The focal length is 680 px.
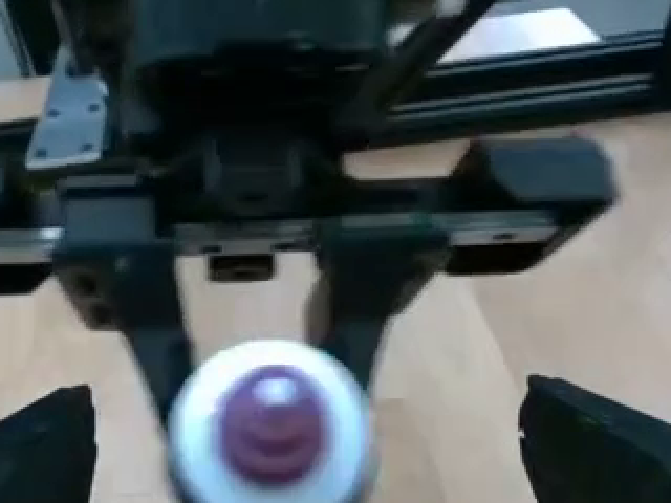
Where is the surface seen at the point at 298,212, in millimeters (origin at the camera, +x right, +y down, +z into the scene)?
(-9, -9, 165)

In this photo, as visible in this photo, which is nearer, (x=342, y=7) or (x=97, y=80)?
(x=342, y=7)

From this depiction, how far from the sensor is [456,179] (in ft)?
0.574

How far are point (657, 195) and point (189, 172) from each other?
337 mm

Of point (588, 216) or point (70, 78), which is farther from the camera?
point (70, 78)

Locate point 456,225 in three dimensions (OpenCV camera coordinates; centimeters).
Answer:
(2.8, -0.6, 16.8)

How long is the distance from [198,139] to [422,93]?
345mm

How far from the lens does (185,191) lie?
15.8cm

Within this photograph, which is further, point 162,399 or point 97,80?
point 97,80

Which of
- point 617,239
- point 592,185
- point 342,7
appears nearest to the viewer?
point 342,7

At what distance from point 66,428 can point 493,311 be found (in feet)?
0.945

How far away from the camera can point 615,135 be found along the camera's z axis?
1.518 ft

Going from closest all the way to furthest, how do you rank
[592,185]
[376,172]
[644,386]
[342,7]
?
[342,7]
[592,185]
[644,386]
[376,172]

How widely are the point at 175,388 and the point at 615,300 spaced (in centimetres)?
27.0

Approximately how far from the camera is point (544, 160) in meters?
0.168

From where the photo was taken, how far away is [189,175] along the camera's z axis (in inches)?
6.16

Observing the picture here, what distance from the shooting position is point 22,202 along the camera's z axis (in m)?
0.151

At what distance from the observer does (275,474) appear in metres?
0.084

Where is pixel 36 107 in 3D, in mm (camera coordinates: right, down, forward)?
(-230, -111, 501)

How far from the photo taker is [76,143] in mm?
429

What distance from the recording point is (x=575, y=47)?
0.500m

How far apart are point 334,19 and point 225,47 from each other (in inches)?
0.76

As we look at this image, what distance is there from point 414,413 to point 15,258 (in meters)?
0.200
